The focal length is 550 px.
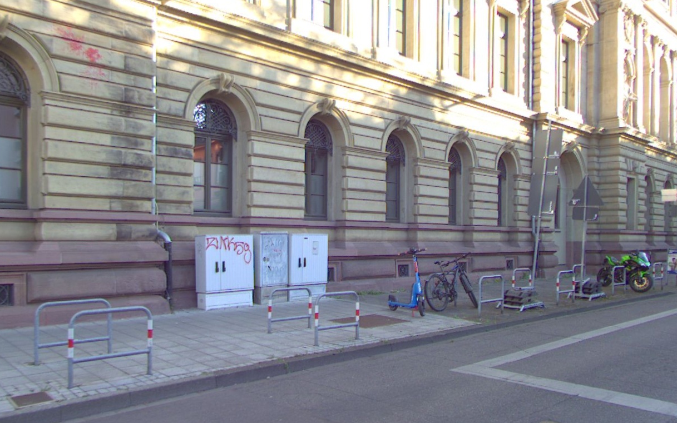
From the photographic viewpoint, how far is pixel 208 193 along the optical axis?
38.3 feet

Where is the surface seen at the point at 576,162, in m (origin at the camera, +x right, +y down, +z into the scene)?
(9.65, -1.90, 23.93)

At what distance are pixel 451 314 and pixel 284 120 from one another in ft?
17.8

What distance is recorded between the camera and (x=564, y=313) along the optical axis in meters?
11.9

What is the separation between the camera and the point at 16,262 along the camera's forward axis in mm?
7841

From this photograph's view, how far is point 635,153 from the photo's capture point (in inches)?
978

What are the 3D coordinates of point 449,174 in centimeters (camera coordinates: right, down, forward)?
(329, -106, 1715)

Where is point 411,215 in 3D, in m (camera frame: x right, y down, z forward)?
(2.08, 0.14, 16.29)

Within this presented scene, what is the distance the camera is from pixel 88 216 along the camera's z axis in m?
8.78

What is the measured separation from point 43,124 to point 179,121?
2.66 meters

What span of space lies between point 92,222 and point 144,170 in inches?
52.7

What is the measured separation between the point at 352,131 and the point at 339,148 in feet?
1.70

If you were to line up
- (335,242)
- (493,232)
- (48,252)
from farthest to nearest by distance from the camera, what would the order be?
(493,232), (335,242), (48,252)

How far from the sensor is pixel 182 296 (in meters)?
10.3

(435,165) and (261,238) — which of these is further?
(435,165)

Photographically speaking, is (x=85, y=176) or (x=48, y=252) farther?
(x=85, y=176)

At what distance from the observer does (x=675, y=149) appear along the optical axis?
29.6 meters

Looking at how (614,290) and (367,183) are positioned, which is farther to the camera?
(614,290)

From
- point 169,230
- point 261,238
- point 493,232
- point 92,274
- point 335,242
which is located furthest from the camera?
point 493,232

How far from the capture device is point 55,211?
27.5 feet

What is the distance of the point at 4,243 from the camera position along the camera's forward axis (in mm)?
8147

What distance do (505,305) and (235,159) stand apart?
6330 millimetres

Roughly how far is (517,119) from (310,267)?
37.7 ft
